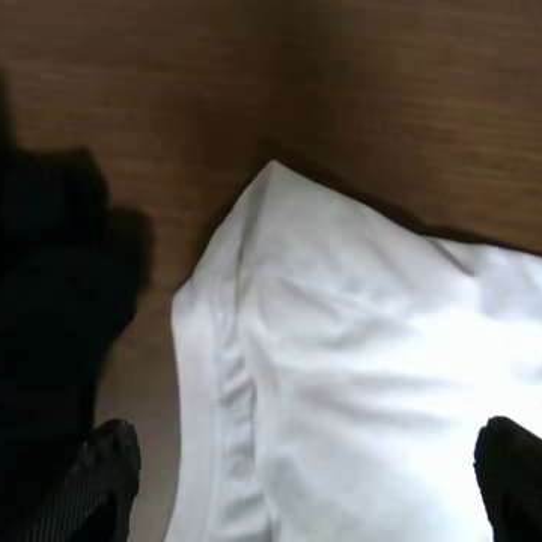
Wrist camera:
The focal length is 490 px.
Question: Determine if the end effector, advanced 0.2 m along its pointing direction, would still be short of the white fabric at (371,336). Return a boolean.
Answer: false

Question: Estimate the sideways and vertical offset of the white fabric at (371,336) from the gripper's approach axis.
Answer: 1.2 in to the right, then 2.4 in down

